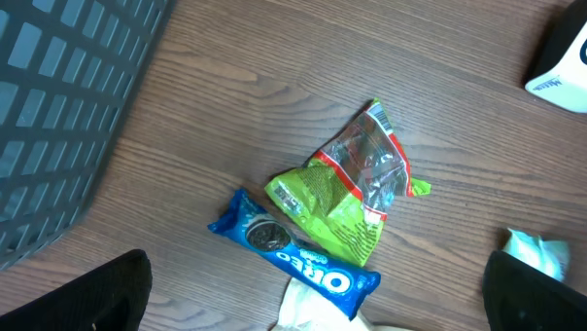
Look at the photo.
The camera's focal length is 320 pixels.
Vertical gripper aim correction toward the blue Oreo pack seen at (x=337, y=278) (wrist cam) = down
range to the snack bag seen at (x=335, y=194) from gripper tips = 25.0 cm
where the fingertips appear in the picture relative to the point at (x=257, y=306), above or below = above
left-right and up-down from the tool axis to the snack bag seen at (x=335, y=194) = right by 2.6 cm, then down by 11.6 cm
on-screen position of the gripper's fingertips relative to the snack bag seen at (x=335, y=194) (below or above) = below
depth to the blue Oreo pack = 34.1 cm
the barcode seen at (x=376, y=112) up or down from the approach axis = down
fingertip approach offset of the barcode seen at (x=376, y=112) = 26.6 cm
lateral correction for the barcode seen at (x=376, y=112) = right by 7.1 cm
